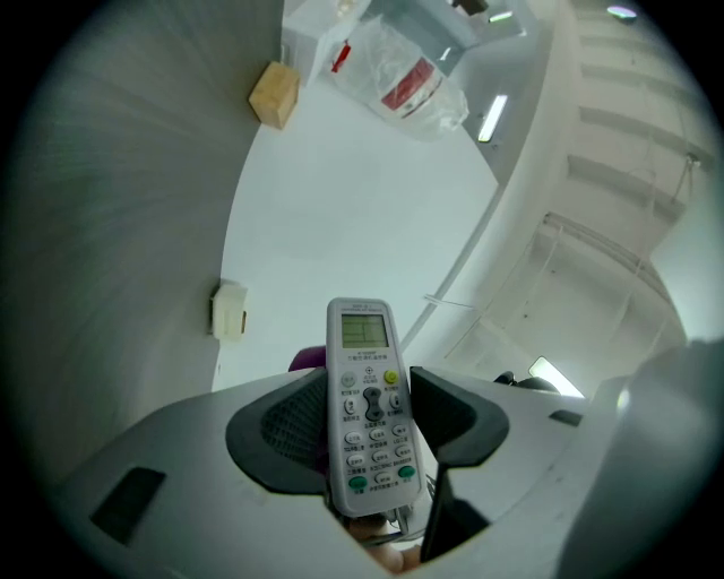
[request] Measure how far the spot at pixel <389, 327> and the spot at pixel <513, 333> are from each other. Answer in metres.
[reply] 2.256
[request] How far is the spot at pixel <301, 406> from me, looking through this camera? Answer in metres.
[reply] 0.061
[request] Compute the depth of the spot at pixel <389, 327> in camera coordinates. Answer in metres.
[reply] 0.106
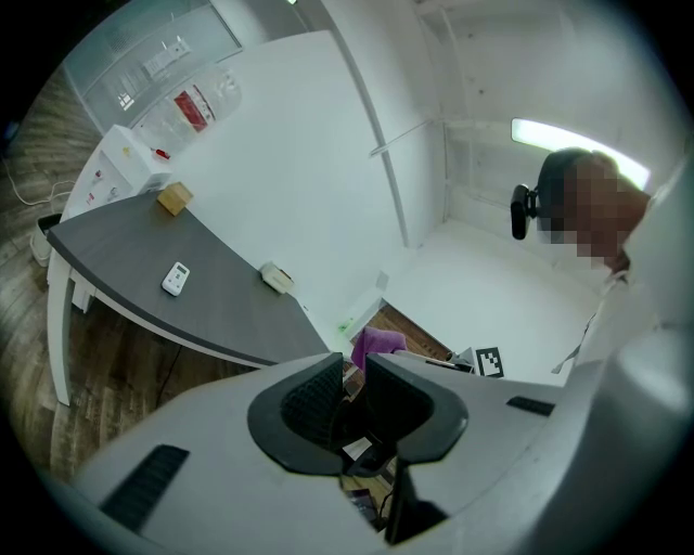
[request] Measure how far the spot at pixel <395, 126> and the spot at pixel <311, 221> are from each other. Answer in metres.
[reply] 1.079
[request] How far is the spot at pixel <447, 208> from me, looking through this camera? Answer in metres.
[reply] 2.129
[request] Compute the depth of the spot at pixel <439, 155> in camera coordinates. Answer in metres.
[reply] 1.523
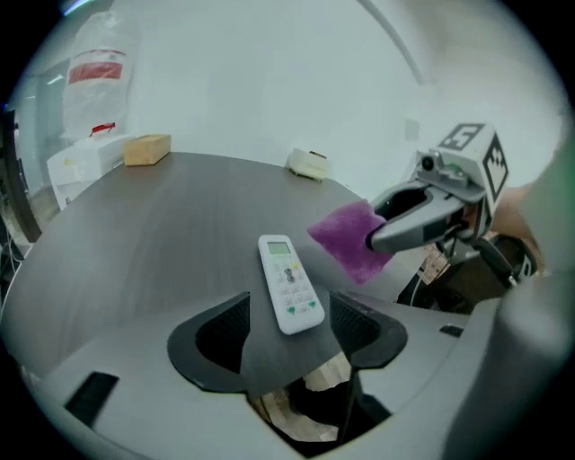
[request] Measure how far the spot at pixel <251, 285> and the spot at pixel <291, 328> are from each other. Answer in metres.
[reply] 0.066
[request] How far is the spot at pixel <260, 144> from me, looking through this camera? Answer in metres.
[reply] 0.641
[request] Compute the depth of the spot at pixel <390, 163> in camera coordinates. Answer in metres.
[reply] 1.146
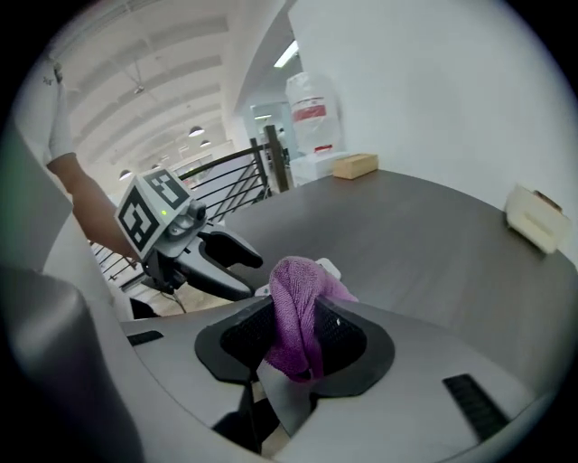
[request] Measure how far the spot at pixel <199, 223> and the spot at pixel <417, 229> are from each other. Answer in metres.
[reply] 0.423
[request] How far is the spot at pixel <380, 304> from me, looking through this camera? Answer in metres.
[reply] 0.161
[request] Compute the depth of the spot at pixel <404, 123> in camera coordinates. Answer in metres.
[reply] 0.401
